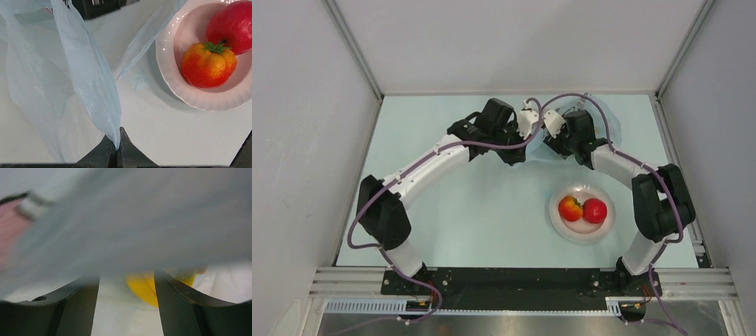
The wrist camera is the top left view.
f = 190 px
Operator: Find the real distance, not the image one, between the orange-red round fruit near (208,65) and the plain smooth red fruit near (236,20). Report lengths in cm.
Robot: It comes to 7.6 centimetres.
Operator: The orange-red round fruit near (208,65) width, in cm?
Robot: Best guess: 7.4 centimetres.
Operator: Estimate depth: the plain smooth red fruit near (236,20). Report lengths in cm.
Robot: Around 26.6 centimetres.
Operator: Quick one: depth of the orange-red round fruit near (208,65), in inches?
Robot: Around 10.4 inches.
